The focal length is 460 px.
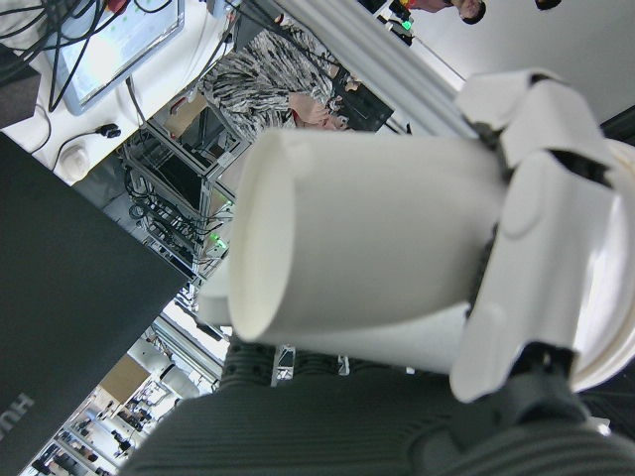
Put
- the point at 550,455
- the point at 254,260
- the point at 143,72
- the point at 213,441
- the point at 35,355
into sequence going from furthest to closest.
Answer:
the point at 143,72 → the point at 35,355 → the point at 254,260 → the point at 213,441 → the point at 550,455

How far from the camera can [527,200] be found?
0.078 meters

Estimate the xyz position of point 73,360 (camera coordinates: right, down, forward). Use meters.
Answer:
(-0.288, 0.140, 0.540)

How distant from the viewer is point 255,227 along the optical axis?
0.367 feet

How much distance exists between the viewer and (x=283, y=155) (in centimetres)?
10.0

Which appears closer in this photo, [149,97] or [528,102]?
[528,102]

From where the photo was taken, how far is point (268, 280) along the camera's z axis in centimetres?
10.4

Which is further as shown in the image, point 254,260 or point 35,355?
point 35,355

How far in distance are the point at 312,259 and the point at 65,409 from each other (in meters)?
0.557

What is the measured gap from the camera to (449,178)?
0.320 feet

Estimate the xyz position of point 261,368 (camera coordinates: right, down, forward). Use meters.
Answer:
(-0.017, 0.037, 0.135)

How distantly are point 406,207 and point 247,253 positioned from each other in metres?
0.043

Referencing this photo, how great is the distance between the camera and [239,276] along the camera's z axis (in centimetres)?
11.8

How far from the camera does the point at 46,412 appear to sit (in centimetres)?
52.2

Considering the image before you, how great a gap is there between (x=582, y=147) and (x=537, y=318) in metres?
0.032

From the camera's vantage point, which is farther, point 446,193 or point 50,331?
point 50,331

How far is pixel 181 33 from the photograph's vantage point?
933 mm

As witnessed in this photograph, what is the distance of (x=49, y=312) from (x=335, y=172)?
1.841 feet

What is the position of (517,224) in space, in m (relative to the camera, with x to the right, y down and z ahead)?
(0.034, -0.003, 0.078)

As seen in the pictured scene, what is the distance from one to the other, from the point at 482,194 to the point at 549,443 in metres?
0.050

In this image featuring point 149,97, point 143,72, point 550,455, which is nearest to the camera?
point 550,455

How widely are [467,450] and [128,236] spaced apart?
58.3 cm

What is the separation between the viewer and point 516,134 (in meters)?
0.089
